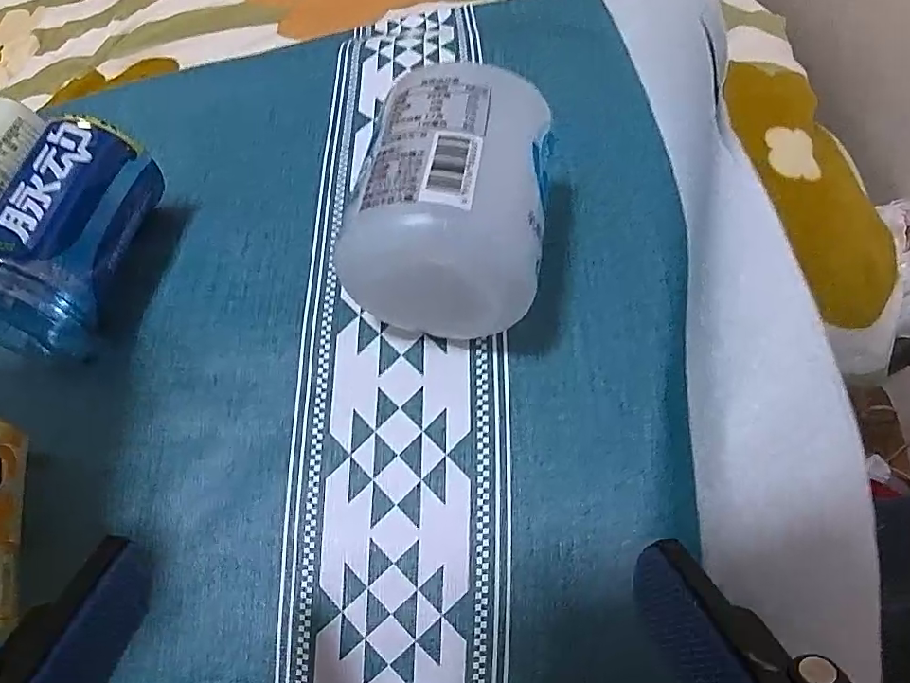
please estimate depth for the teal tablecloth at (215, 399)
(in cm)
About 20 cm from the camera.
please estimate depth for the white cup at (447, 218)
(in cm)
About 14 cm from the camera.
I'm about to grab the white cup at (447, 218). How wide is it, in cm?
Somewhere near 5 cm.
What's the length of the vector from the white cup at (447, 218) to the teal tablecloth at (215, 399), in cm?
My estimate is 11 cm.
